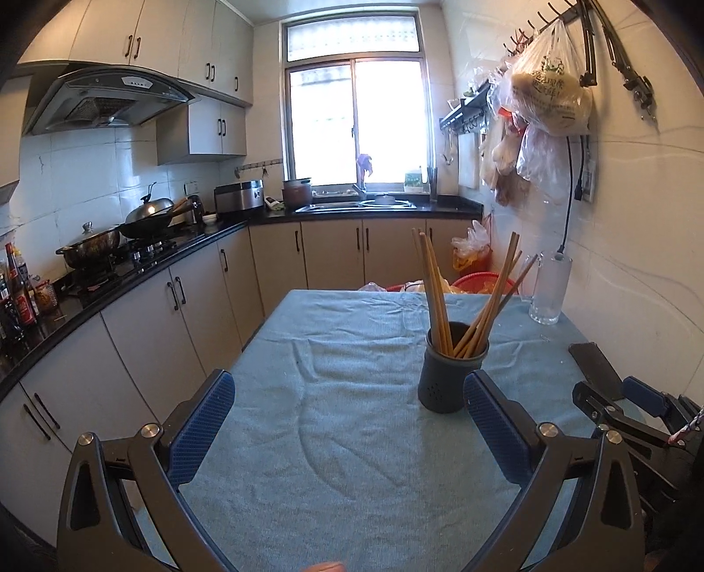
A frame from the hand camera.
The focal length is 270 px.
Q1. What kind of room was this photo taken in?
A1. It was taken in a kitchen.

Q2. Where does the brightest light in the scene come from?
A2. The brightest light comes through the window at the back, which looks overexposed.

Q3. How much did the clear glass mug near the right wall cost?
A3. The photo can't show what the mug cost, so I can't tell.

Q4. Which is farther out, the dark round holder at pixel (453, 370) or the table at pixel (335, 396)?
A4. The table.

Q5. depth of the surface at (569, 301)
Measure in cm. No need to be exact. Don't use digits.
A5. Sixty-one centimetres.

